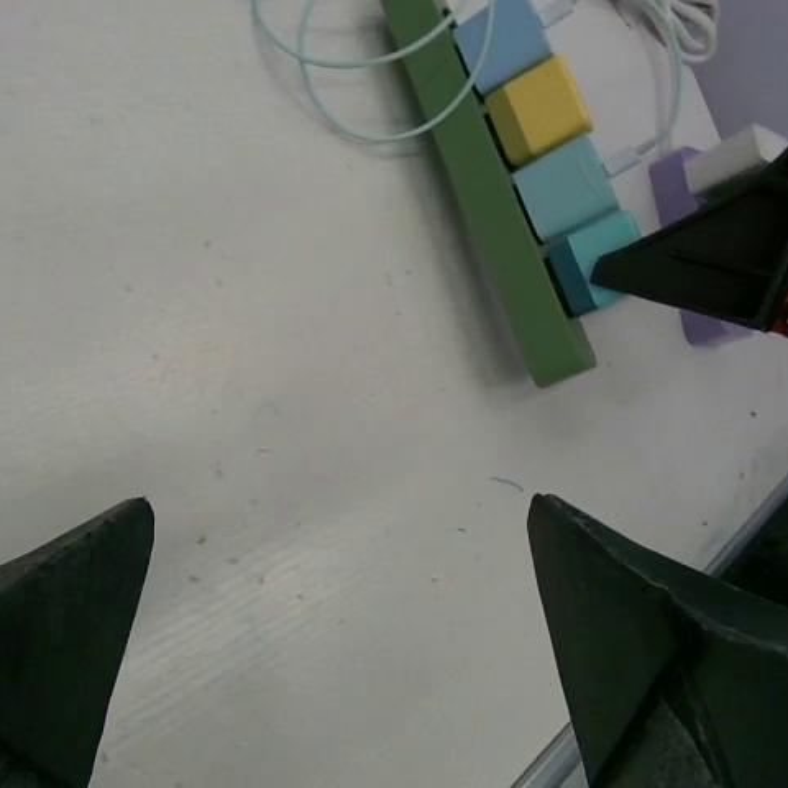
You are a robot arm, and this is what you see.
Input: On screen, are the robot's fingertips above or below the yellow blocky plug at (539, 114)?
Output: The robot's fingertips appear below the yellow blocky plug at (539, 114) in the photo.
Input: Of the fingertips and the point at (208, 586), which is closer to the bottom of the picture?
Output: The point at (208, 586) is nearer the bottom of the picture than the fingertips.
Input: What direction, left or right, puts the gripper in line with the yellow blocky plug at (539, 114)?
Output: Easy: right.
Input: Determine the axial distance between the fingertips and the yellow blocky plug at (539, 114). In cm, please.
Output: Around 24.5 centimetres forward.
